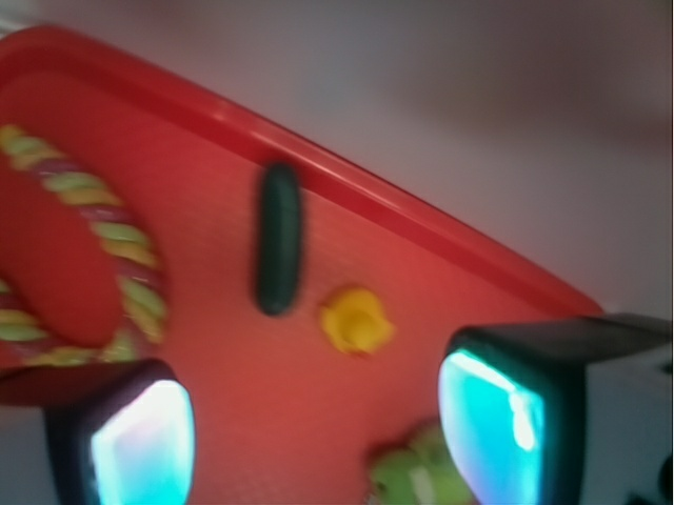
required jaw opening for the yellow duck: 0.03 metres.
